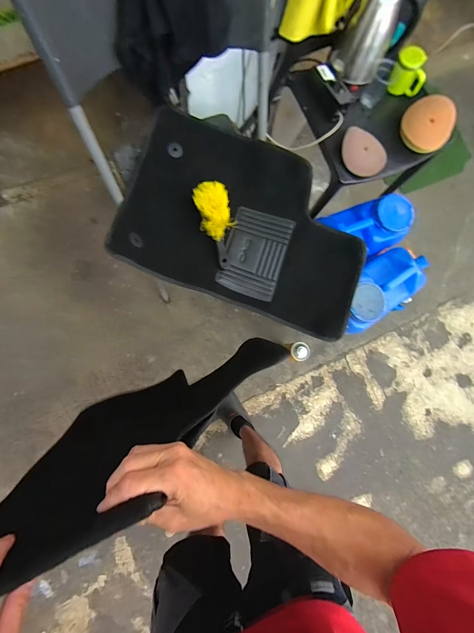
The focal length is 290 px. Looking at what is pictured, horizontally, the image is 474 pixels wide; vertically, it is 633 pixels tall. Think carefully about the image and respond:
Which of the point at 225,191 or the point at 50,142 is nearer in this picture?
the point at 225,191

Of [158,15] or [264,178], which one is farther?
[264,178]

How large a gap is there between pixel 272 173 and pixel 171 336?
2.190 feet

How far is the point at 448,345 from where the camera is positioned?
4.153ft

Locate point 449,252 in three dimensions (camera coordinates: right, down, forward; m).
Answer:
(0.928, -0.277, 1.279)

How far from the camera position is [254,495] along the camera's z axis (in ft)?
1.05

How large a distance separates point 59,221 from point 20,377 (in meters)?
0.60

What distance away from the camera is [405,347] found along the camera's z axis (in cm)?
124.8

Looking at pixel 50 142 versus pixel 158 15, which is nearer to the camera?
pixel 158 15

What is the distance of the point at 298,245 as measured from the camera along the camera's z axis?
2.652ft

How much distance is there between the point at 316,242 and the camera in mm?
787

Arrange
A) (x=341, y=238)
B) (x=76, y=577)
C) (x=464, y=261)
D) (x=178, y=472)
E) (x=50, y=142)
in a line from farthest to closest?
(x=464, y=261)
(x=50, y=142)
(x=76, y=577)
(x=341, y=238)
(x=178, y=472)

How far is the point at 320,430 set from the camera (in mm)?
1170

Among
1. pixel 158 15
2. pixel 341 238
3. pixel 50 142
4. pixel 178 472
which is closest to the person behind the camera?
pixel 178 472

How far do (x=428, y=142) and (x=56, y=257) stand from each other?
1.30 metres

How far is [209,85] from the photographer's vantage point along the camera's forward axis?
919mm

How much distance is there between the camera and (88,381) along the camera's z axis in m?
1.07

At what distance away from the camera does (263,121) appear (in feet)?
2.48

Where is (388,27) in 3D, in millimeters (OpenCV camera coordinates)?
(379, -724, 736)

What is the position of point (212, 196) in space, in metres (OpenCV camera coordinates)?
(-0.064, -0.310, 0.757)

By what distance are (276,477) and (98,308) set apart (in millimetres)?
852

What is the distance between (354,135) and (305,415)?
96.7 centimetres

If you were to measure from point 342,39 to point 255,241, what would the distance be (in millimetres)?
569
